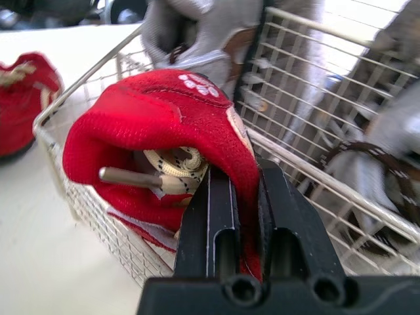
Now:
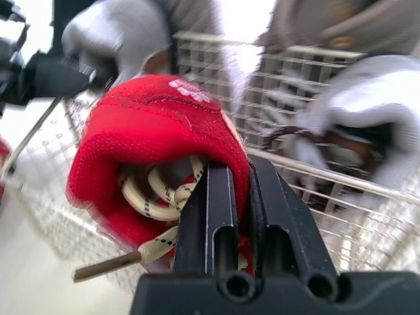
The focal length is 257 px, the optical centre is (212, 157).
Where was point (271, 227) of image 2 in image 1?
on the gripper
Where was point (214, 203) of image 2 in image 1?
on the gripper
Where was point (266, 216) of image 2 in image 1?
on the gripper
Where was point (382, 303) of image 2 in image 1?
on the gripper
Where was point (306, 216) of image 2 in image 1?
on the gripper
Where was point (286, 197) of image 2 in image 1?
on the gripper
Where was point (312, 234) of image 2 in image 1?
on the gripper
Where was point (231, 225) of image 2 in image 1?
on the gripper
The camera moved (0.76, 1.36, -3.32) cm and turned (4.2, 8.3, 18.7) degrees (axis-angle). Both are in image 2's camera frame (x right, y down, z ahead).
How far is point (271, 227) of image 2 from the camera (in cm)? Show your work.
Same point in image 1: it moves with the camera, so can't triangulate
Depth ≈ 6.2 cm
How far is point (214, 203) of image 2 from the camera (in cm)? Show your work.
Same point in image 1: it moves with the camera, so can't triangulate
Depth ≈ 6.6 cm
